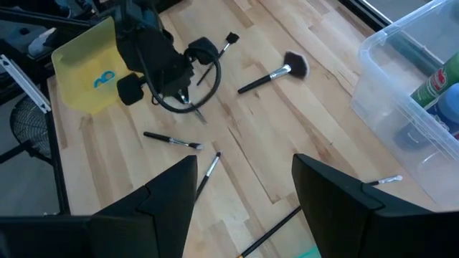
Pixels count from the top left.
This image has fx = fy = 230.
Q1. In the gripper's frame of reference, is the green paint bottle up or down from the jaws' axis, and how much?
A1. Offset is 0.8 centimeters up.

Q2. How much left-right adjustment before the fingers are lined up with the green paint bottle?
A2. Roughly 28.3 centimeters to the right.

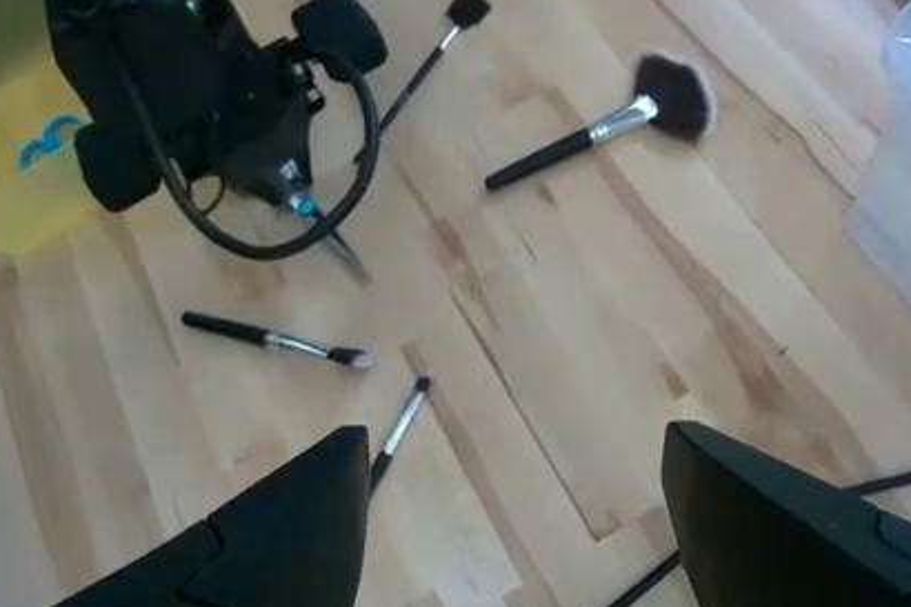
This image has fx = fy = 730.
Q3. In the gripper's frame of reference, is the fan brush at pixel (674, 101) up or down from the jaws' axis, and how much?
A3. Offset is 3.8 centimeters up.

Q4. How much left-right adjustment before the fingers are lined up with the fan brush at pixel (674, 101)?
A4. Roughly 12.2 centimeters to the right.

